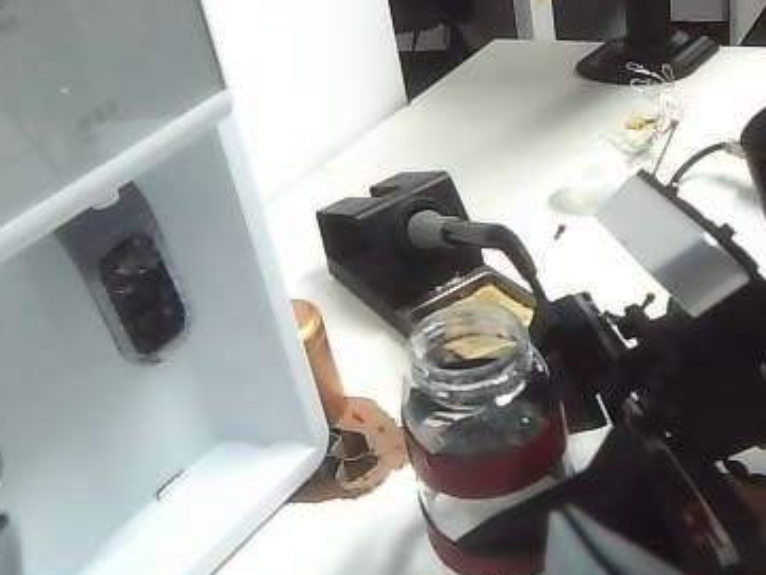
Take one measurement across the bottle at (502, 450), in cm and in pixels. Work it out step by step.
Physical size ≈ 5.8 cm
Endpoints: (417, 469), (566, 437)
Size in the image = sqrt((566 - 417)^2 + (469 - 437)^2) = 152 px
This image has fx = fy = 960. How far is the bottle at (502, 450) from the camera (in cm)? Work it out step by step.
Depth = focal length * physical size / size in the image = 960 * 5.8 / 152 = 36.6 cm
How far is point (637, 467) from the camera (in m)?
0.334
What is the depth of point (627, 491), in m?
0.332
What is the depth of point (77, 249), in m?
0.378
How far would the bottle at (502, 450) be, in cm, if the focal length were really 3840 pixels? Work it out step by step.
Depth = focal length * physical size / size in the image = 3840 * 5.8 / 152 = 146.5 cm
